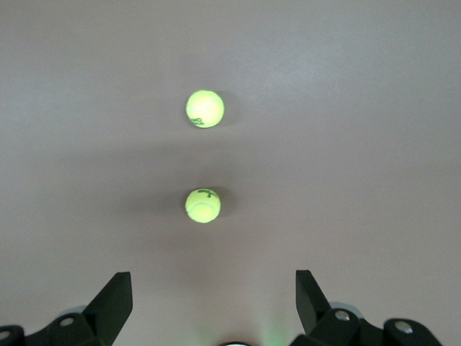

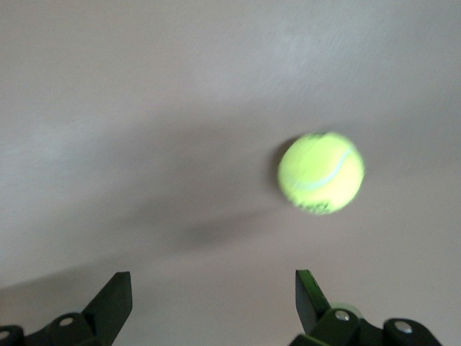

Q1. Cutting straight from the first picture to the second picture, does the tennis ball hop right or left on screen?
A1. right

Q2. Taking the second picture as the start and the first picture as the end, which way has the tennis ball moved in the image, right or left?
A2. left

